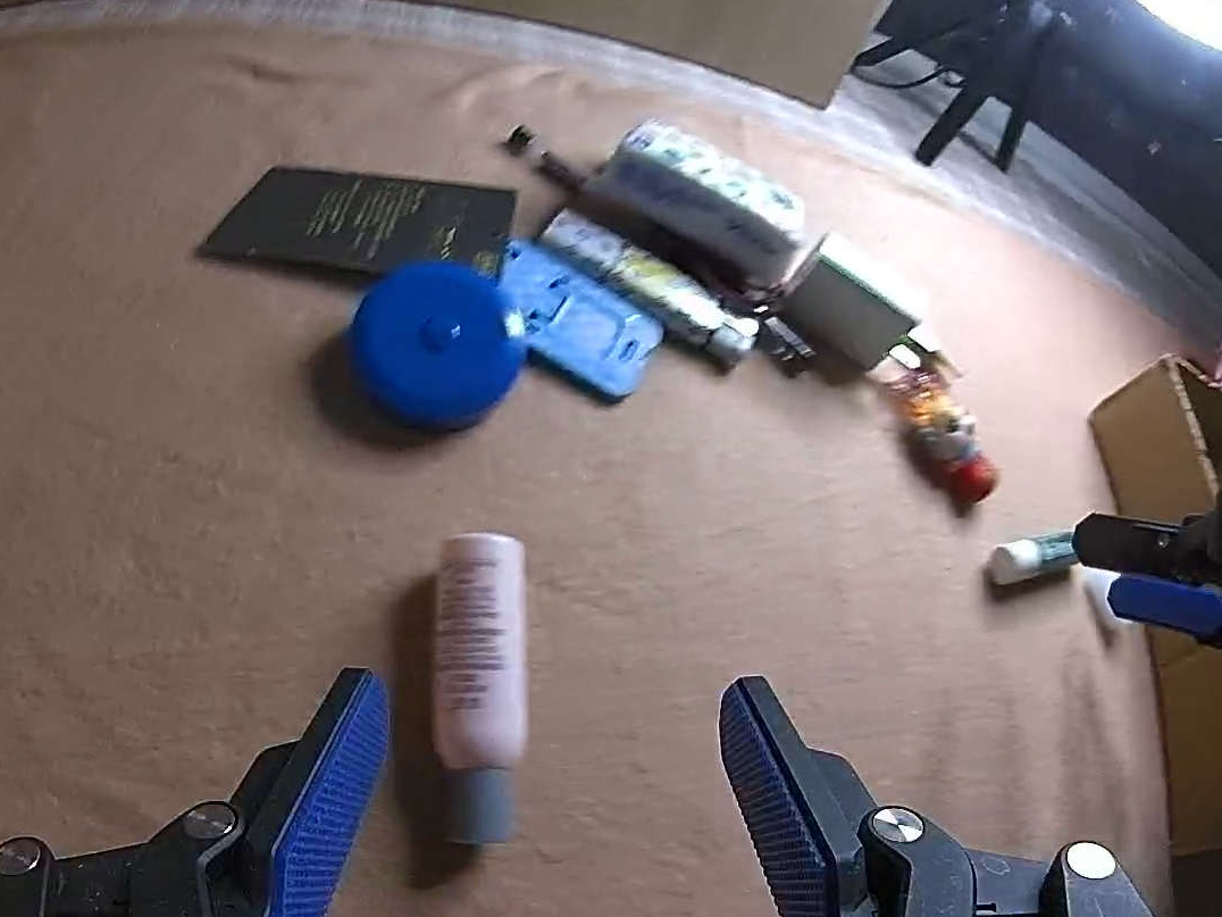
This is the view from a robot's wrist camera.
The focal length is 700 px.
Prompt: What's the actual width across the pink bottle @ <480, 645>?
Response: about 2.1 centimeters

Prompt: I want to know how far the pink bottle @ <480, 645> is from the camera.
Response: about 15.4 centimeters

